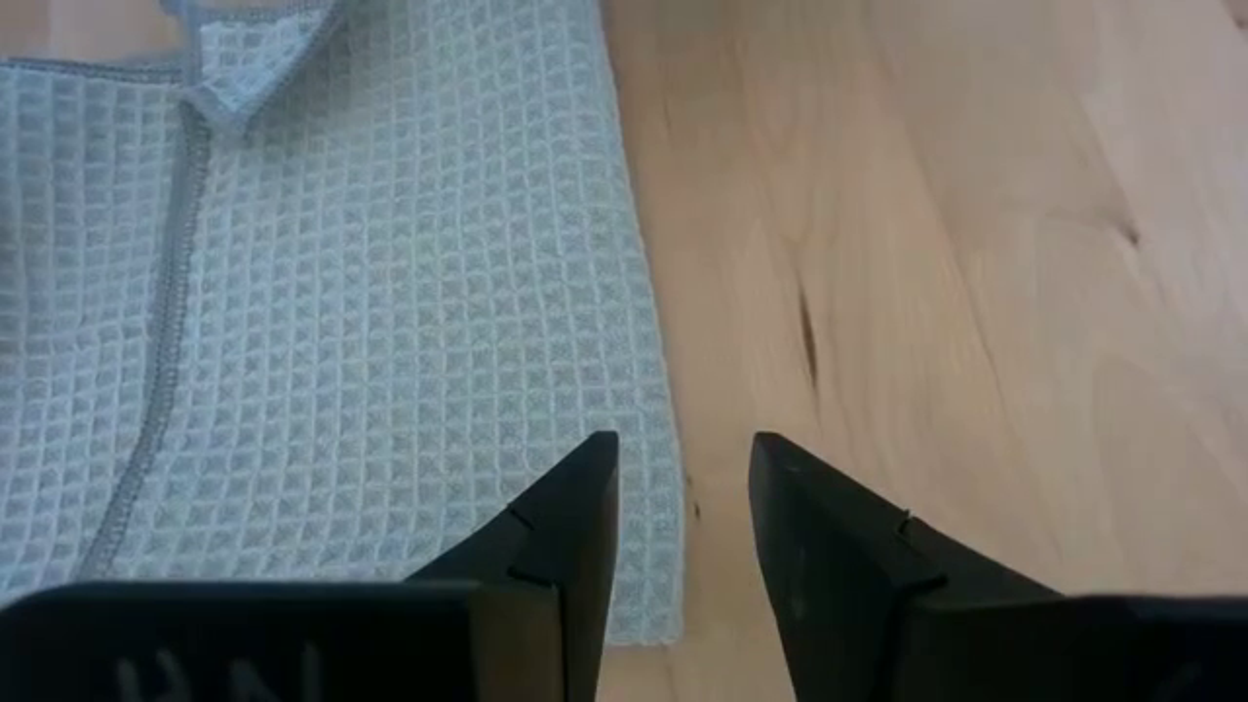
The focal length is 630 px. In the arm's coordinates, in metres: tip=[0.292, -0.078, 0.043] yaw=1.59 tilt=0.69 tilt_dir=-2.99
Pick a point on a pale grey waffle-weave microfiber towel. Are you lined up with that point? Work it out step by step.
Pale grey waffle-weave microfiber towel: at (326, 299)
Where the gripper would land if lowered straight down: (694, 501)
Gap right in the picture ≈ -0.103 m
Gap up in the picture ≈ 0.057 m
Picture right, in the arm's axes = (cos(yaw), sin(yaw)) = (cos(1.59), sin(1.59)) = (-0.019, 1.000)
Picture up, in the arm's axes = (-sin(yaw), cos(yaw)) = (-1.000, -0.019)
Move = gap right · picture right + gap up · picture up = -0.103 · (-0.019, 1.000) + 0.057 · (-1.000, -0.019) = (-0.055, -0.104) m
Target = tip + move = (0.292, -0.078) + (-0.055, -0.104) = (0.237, -0.182) m
Distance to move = √((-0.055)² + (-0.104)²) = 0.118 m
Lined up (within 0.02 m)? 0.118 ≥ 0.02, so no
